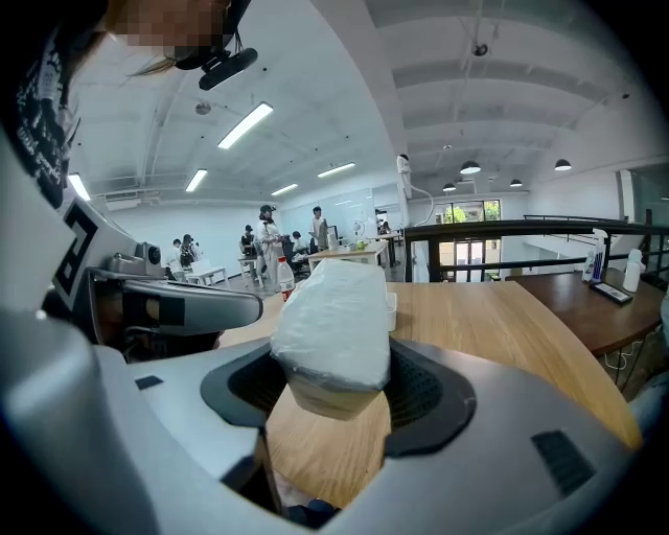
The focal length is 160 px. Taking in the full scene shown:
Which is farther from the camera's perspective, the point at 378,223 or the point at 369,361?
the point at 378,223

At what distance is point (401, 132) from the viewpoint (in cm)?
149.5

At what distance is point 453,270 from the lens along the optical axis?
760 millimetres

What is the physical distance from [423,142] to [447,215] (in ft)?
8.817

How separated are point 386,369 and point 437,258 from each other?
2.926ft

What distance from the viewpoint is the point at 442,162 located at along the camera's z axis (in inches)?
169.08

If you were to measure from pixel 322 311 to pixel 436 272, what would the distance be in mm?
913

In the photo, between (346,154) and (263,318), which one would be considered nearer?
(263,318)

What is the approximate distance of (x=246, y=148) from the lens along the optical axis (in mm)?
3214

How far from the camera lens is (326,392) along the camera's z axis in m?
0.065

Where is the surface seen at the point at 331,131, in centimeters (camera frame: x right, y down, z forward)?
(-10.5, -323.0, 323.5)

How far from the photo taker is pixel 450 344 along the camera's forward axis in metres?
0.307

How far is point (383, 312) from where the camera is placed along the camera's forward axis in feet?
0.271

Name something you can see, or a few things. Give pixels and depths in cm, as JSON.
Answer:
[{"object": "wrapped pack", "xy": [335, 319], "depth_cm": 7.6}]

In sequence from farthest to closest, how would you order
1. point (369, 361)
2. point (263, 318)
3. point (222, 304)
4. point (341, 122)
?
1. point (341, 122)
2. point (263, 318)
3. point (222, 304)
4. point (369, 361)

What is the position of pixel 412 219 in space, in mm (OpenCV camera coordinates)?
(2799, -1551, 5374)

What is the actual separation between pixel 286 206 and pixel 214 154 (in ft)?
10.754

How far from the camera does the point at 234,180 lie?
4594 millimetres
